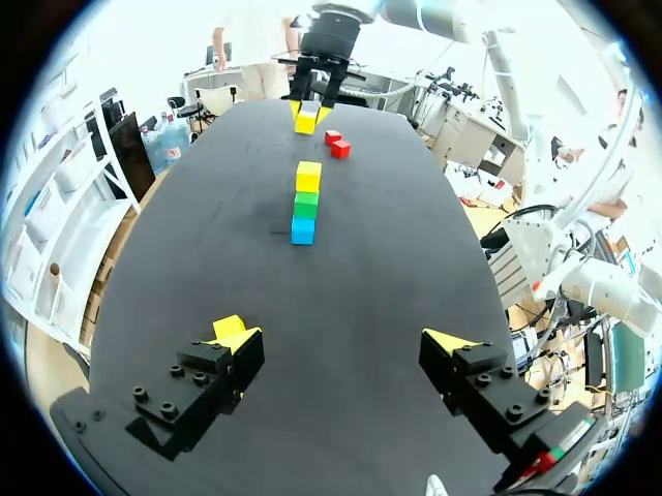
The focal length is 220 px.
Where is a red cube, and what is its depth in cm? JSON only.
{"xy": [341, 149], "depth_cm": 43.9}
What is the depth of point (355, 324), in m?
0.257
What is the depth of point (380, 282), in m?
0.297
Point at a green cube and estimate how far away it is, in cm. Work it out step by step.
Position in the image: (306, 202)
Opposite edges: (305, 217), (307, 192)
Span in pixels = √((307 - 305)² + (217 - 192)²) = 25 px
Real span ≈ 3.3 cm
Distance = focal length · real span / span in pixels = 220 · 3.3 / 25 = 29.0 cm
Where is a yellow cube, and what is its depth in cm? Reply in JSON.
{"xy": [308, 171], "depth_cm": 26.9}
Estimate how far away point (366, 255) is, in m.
0.319
